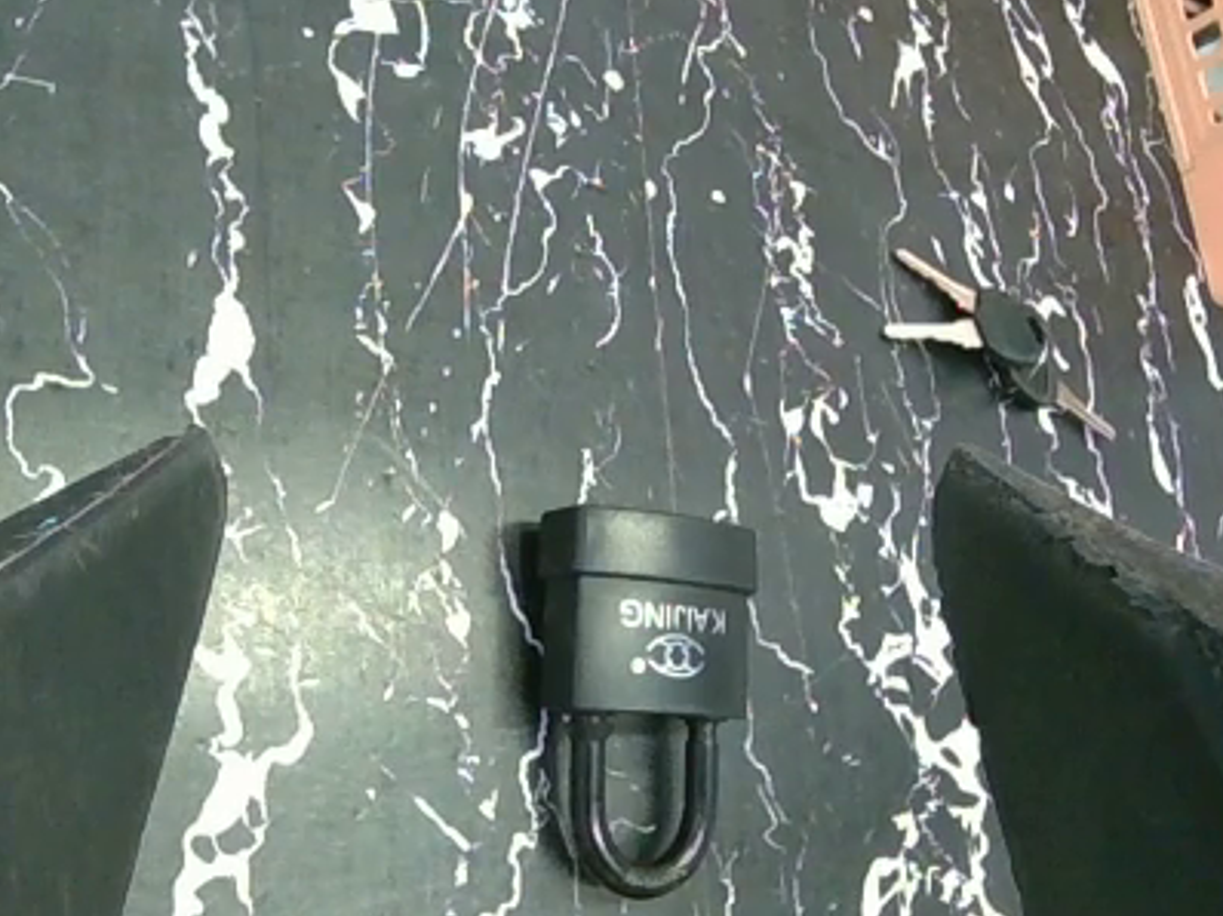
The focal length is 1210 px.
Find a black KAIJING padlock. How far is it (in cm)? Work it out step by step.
Pixel: (649, 591)
Endpoints: (646, 514), (646, 896)
Span in the image = 896 - 514 = 382 px
Actual span: about 8.8 cm
Depth = focal length * actual span / span in the image = 1210 * 8.8 / 382 = 27.9 cm
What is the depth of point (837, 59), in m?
0.438
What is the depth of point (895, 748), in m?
0.350
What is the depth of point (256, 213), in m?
0.291
